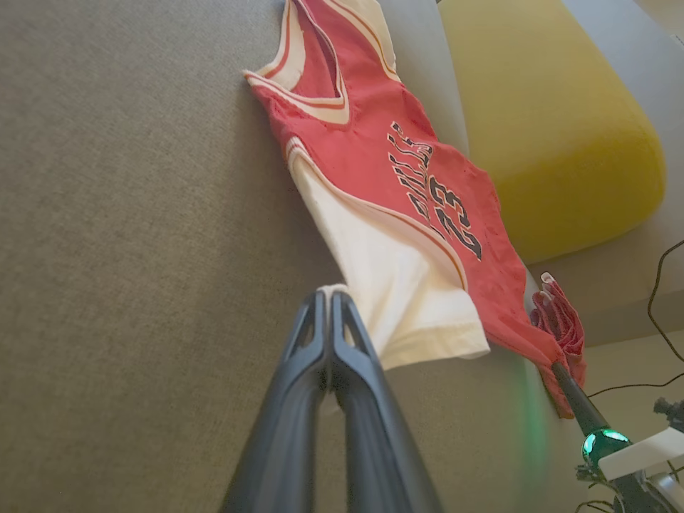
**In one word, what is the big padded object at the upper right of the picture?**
Cushion

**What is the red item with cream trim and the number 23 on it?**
It is a sleeveless basketball jersey.

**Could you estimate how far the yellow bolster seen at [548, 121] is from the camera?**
Around 80.1 cm.

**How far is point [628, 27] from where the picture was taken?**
Around 113.6 cm.

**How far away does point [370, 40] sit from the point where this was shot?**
Around 33.9 cm.

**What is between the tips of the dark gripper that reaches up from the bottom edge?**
A bit of white fabric is between the gripper's tips.

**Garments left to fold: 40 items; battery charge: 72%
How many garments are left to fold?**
40 items

